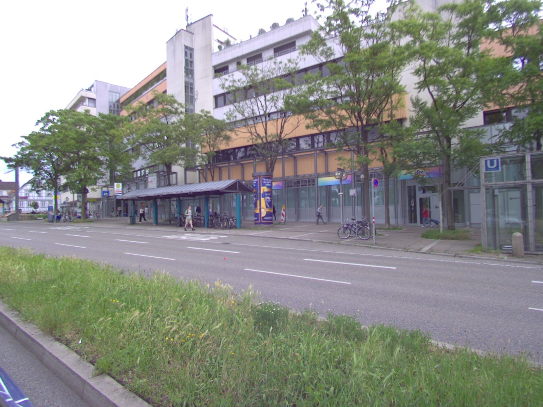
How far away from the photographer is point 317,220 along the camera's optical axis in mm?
28438

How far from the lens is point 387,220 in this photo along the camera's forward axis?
28.9m

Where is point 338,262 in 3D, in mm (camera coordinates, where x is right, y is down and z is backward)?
(2158, 1839, -10986)

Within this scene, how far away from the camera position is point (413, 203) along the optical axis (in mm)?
27835

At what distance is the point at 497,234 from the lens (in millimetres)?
13068

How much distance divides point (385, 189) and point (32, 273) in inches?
862

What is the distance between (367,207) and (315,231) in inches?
180

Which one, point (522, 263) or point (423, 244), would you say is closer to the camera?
point (522, 263)

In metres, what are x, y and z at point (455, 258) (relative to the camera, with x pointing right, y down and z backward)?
(6.40, 1.88, -11.94)

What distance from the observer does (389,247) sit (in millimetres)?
14524

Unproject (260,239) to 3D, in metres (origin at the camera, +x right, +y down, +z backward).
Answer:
(-0.65, 2.05, -19.72)

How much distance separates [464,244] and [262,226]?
1341 cm

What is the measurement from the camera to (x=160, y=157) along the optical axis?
30.4m

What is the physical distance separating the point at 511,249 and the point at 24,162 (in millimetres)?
48887

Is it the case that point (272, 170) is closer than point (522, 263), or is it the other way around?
point (522, 263)

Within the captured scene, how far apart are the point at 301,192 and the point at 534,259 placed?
23351 mm

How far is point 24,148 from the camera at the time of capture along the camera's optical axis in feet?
128

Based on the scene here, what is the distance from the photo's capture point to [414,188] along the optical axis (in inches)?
1183

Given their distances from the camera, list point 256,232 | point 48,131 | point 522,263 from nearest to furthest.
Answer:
point 522,263 → point 256,232 → point 48,131

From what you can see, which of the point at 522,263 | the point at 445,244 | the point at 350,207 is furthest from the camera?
the point at 350,207

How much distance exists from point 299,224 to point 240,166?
37.1 feet

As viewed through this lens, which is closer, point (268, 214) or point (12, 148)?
point (268, 214)

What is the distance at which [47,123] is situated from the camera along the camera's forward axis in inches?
1489
